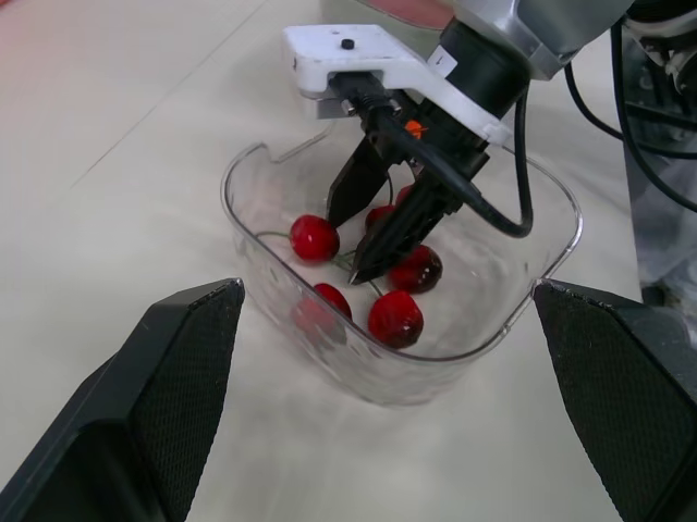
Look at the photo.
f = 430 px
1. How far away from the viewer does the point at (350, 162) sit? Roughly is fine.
259 millimeters
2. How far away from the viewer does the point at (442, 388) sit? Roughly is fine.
229 millimeters
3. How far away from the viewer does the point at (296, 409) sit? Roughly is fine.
217 millimeters
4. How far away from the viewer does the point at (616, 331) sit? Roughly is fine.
71 millimeters
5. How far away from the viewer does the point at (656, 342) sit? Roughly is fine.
65 millimeters
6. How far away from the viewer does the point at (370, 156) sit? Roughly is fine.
254 millimeters
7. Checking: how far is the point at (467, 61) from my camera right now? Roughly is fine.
182 millimeters
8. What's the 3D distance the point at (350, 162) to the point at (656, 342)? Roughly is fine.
212 millimeters
